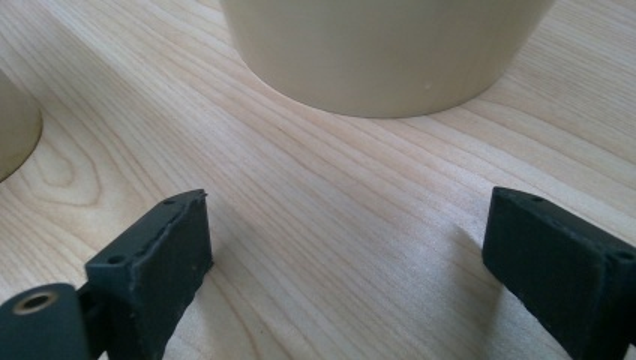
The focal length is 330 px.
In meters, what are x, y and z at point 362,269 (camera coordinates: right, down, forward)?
(0.013, 0.027, 0.098)

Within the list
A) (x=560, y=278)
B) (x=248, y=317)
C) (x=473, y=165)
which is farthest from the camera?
(x=473, y=165)

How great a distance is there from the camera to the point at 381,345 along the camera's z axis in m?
0.088

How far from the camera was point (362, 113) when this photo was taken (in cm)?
12.2

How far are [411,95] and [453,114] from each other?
0.024 meters

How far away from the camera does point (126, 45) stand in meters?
0.146

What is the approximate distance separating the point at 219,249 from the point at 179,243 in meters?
0.035

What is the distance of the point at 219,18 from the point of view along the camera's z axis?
154mm

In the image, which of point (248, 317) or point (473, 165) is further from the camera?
point (473, 165)

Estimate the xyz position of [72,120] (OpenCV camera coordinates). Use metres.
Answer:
(-0.095, -0.023, 0.125)

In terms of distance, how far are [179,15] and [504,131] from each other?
15.3cm

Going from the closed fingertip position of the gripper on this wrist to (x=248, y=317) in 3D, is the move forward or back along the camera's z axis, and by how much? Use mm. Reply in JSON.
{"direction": "back", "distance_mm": 21}

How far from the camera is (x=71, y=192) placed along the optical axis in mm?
110

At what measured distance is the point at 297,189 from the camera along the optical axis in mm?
111

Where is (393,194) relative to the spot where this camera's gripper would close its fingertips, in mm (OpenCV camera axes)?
(17, -2, -3)

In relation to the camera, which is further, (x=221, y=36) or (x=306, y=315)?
(x=221, y=36)

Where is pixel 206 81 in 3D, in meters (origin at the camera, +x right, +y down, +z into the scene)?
(-0.046, -0.041, 0.135)

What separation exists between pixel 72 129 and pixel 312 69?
0.309 ft

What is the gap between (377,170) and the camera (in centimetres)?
11.4

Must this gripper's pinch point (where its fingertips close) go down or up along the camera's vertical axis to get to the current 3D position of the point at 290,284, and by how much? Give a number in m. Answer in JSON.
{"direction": "down", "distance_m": 0.024}

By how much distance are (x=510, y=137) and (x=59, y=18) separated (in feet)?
0.680

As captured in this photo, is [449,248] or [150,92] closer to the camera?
[449,248]

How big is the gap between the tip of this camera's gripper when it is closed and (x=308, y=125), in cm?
3.2

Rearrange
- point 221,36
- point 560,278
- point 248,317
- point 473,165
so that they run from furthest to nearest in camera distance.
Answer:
point 221,36 → point 473,165 → point 248,317 → point 560,278

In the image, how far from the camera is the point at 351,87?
0.367 feet

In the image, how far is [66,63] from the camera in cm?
14.0

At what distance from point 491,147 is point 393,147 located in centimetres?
3.6
